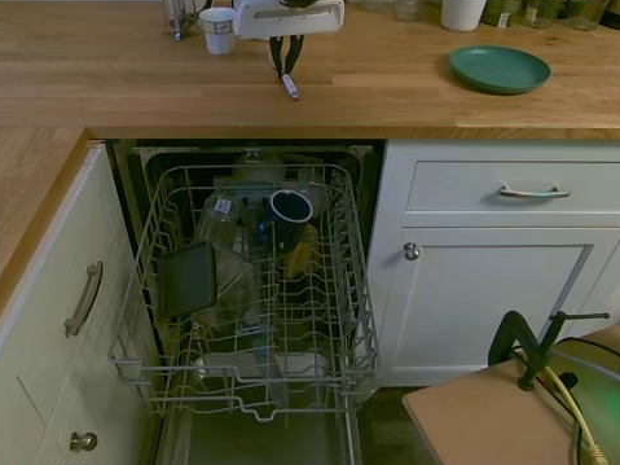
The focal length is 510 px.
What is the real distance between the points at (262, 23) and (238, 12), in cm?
4.8
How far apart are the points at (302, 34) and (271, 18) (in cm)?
7.5
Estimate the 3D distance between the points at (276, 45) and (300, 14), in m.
0.075
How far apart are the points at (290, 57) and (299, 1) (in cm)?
25.4
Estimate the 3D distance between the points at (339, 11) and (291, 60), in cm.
12.9
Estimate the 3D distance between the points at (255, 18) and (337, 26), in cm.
15.6
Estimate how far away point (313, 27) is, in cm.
92.6
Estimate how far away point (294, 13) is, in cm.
89.8
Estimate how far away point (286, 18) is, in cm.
89.9
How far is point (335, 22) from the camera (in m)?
0.929
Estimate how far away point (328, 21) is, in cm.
92.3
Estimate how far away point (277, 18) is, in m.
0.895
